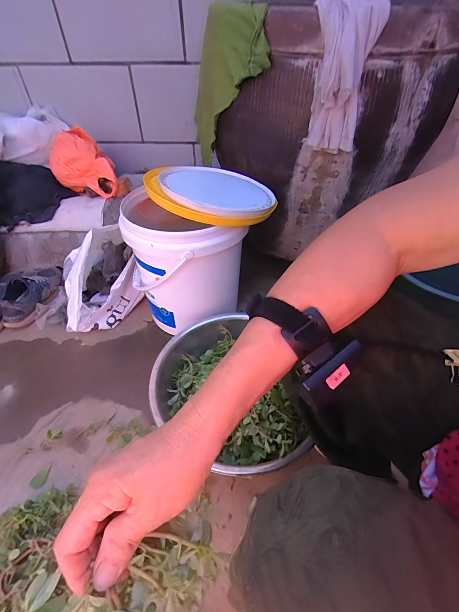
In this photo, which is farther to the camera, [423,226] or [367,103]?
[367,103]

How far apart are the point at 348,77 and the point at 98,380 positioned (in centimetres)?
82.2

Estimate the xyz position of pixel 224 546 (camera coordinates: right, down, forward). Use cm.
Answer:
(-0.9, 39.8, 51.7)

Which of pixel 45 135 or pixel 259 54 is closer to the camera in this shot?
pixel 259 54

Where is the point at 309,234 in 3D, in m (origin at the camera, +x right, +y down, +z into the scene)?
(0.244, -0.216, 0.949)

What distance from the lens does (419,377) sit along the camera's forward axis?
0.32 metres

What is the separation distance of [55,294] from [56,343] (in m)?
0.19

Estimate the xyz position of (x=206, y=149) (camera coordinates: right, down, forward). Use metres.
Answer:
(-0.066, -0.444, 0.884)

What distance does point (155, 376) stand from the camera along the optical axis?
2.091 ft

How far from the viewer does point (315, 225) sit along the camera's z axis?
0.90 m

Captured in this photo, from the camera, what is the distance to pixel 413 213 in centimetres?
24.8

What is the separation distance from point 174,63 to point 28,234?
78.2cm

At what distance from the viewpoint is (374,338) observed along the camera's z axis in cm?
31.0

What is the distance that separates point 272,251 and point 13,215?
0.87 metres

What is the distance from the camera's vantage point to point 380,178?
30.34 inches

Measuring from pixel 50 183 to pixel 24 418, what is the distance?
81.0 centimetres

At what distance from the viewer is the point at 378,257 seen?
0.26 metres

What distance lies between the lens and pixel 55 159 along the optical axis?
3.558 ft

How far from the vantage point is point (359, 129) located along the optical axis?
2.094ft

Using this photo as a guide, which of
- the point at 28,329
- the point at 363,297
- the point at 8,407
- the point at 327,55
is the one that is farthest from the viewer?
the point at 28,329

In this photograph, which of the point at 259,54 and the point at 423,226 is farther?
the point at 259,54

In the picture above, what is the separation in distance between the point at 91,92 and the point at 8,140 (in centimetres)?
35.8

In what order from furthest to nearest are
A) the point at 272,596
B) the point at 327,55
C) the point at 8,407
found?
the point at 8,407 → the point at 327,55 → the point at 272,596
